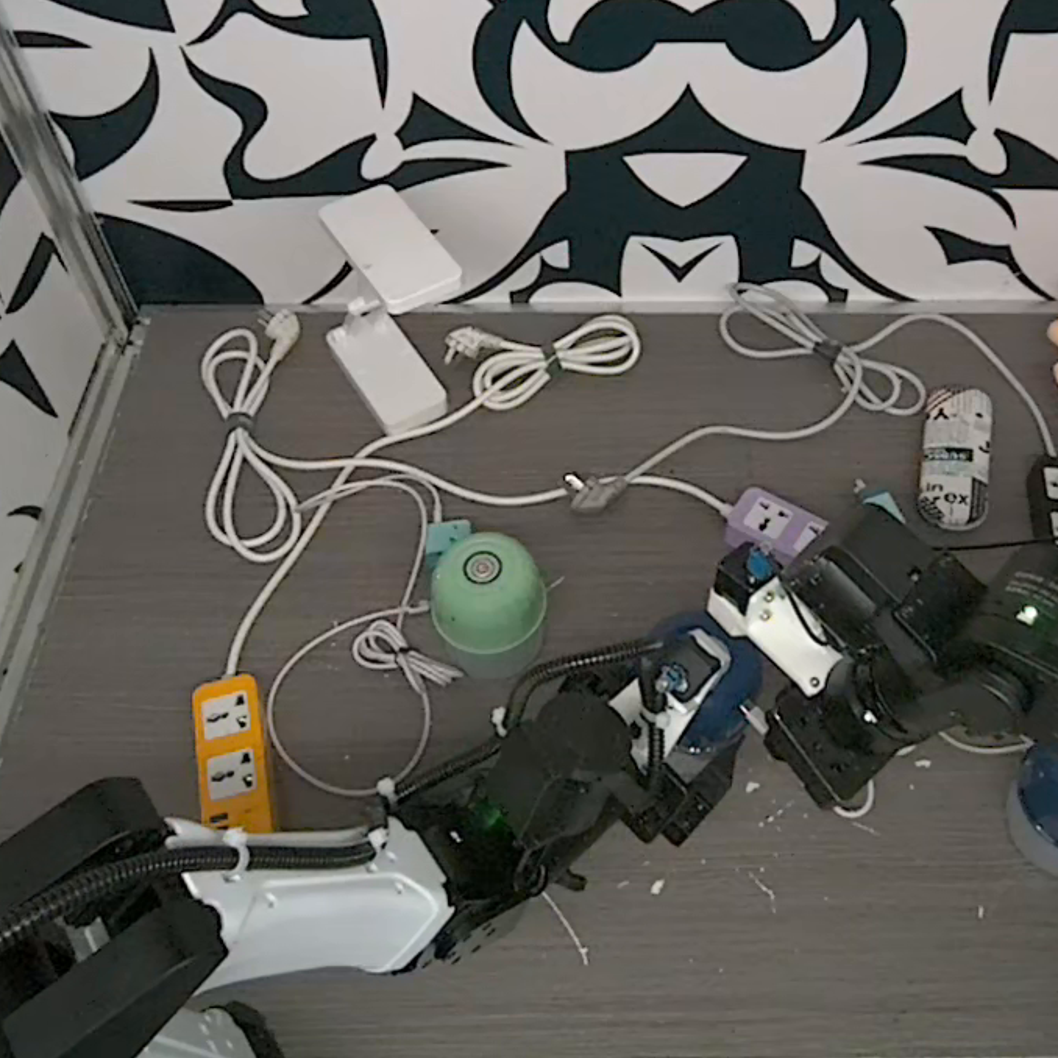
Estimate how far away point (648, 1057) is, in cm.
79.1
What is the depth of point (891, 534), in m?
0.59
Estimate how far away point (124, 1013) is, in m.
0.43
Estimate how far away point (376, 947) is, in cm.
58.1
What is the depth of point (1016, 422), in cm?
113.3
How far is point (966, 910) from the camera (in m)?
0.85
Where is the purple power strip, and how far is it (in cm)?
(751, 506), 104.4 cm
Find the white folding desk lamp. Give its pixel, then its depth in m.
(398, 267), 0.910 m
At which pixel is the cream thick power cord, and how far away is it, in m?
(593, 492), 1.049 m
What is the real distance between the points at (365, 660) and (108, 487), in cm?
32.9
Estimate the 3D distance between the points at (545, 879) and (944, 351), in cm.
70.1
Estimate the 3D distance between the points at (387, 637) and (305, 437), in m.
0.24
